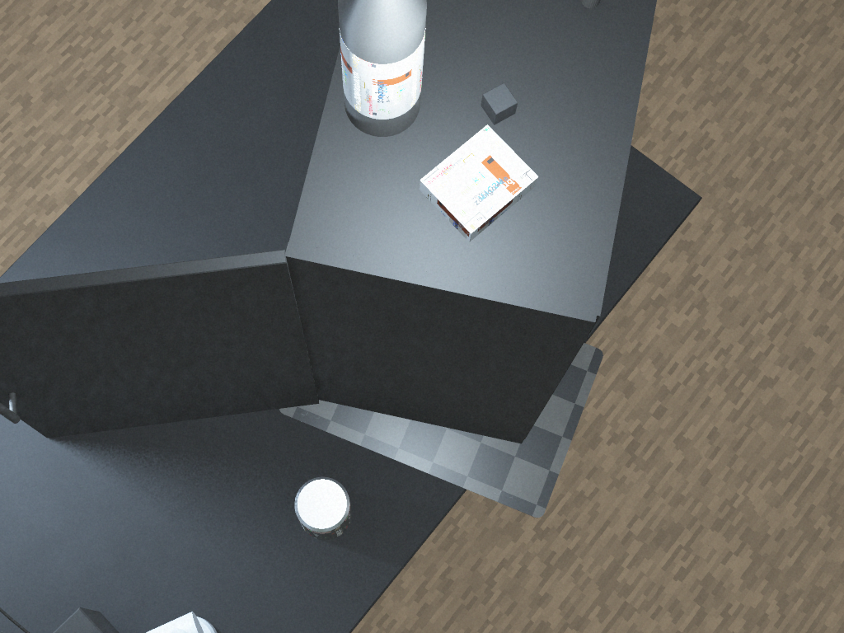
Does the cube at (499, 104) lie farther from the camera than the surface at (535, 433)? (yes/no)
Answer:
No.
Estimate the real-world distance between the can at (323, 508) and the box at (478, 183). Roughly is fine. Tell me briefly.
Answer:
Roughly 0.6 metres in a straight line.
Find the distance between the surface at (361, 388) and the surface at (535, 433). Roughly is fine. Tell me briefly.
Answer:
About 0.3 metres.
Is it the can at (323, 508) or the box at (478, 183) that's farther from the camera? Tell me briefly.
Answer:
That's the can.
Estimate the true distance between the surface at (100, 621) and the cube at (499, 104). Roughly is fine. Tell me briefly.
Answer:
That's roughly 0.9 metres.
